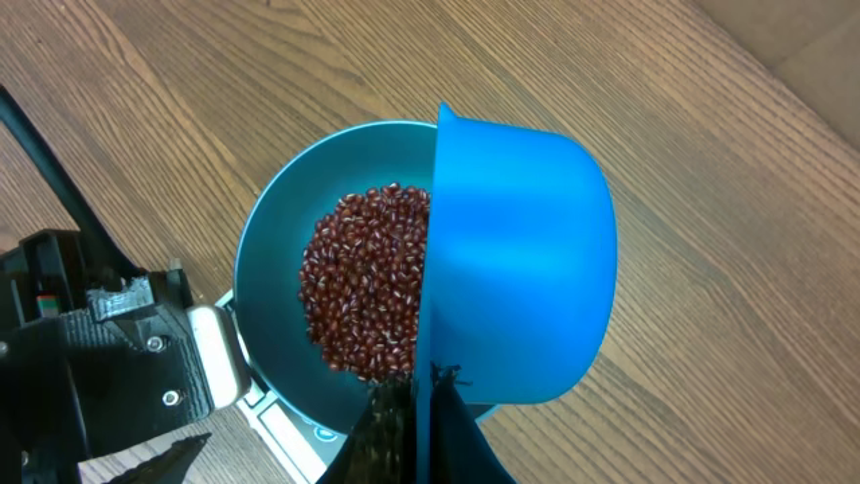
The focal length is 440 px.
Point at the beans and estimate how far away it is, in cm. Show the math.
Position in the image: (364, 296)
Opposite edges: (351, 371), (370, 189)
Size in the image = sqrt((370 - 351)**2 + (371 - 189)**2) = 183 px
Actual size ~ 11.5 cm
Depth = focal length * actual size / size in the image = 440 * 11.5 / 183 = 27.7 cm
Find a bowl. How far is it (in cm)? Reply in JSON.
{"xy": [276, 270], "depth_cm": 25.8}
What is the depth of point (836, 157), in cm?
34.2
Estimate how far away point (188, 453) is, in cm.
22.8
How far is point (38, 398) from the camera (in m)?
0.154
